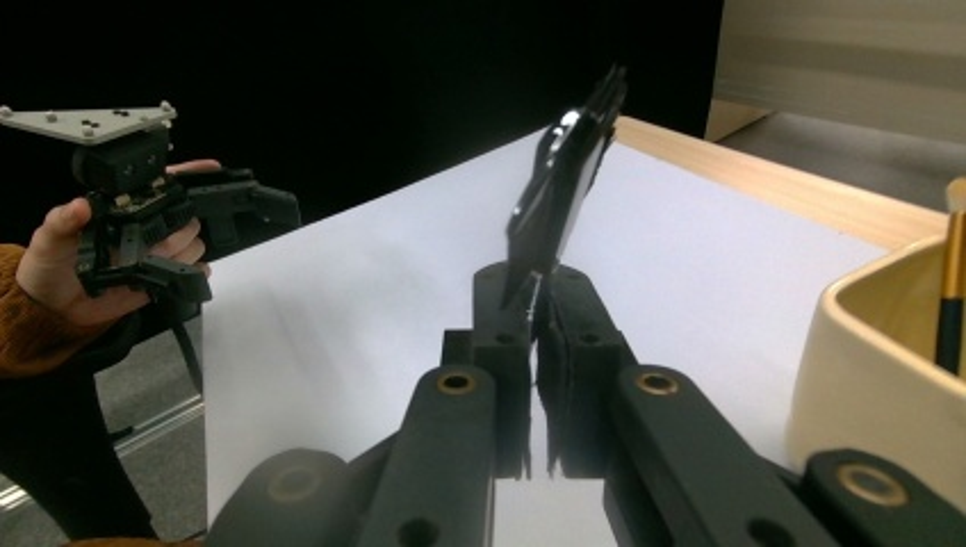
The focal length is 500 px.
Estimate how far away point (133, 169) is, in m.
0.324
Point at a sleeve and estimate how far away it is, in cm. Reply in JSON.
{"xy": [42, 338], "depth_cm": 36.2}
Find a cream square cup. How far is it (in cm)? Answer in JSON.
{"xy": [876, 404], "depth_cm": 18.5}
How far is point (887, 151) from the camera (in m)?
1.561
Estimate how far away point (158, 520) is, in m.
1.146
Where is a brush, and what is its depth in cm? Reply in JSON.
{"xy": [953, 260], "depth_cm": 20.4}
